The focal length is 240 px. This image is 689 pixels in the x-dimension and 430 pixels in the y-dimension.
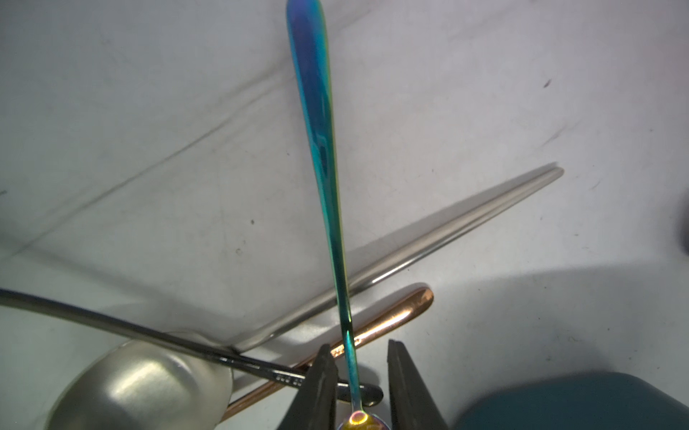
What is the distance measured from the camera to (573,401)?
12.6 centimetres

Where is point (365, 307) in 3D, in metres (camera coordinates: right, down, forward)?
(0.004, 0.038, 0.108)

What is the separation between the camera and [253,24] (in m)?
0.076

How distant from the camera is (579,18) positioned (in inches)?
3.71

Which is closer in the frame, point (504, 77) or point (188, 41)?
point (188, 41)

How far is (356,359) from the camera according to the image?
0.106 m

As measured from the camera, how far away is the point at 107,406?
0.083m

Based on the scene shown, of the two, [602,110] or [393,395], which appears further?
[602,110]

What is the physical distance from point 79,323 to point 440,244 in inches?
5.27

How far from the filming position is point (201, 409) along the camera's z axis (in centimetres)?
9.7

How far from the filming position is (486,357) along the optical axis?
5.05 inches

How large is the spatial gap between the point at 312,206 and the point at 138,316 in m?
0.076

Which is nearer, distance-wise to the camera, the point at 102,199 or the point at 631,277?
the point at 102,199

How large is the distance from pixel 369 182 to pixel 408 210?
0.020 m

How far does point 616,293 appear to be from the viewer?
0.135 metres

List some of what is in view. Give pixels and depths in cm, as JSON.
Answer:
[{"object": "copper handle", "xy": [403, 309], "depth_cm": 10.9}, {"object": "iridescent blue-green spoon", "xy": [317, 111], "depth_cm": 8.2}, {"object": "silver handle", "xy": [447, 230], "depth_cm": 10.5}]

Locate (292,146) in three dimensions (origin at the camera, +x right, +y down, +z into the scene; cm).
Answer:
(-2.3, -2.3, 8.6)

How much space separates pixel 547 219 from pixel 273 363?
137 mm
